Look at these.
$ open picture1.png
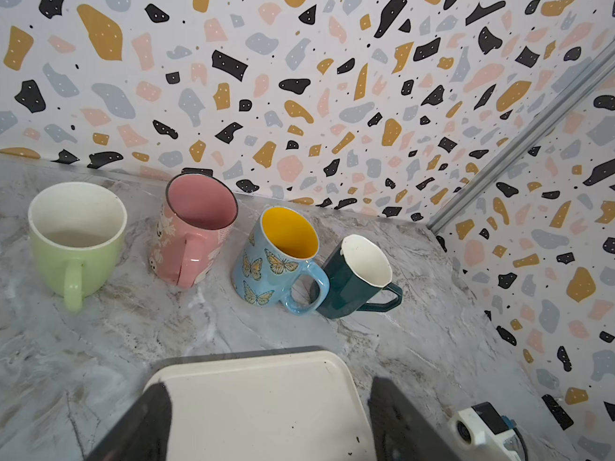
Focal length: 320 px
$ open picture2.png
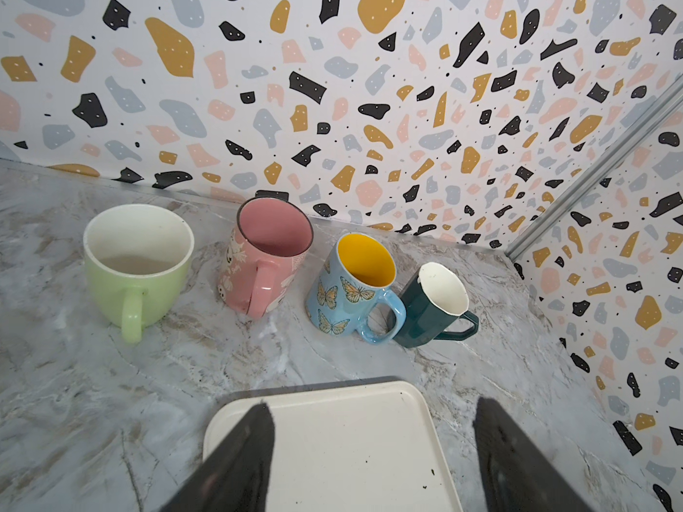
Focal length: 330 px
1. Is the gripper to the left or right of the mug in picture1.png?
right
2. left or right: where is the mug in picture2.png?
left
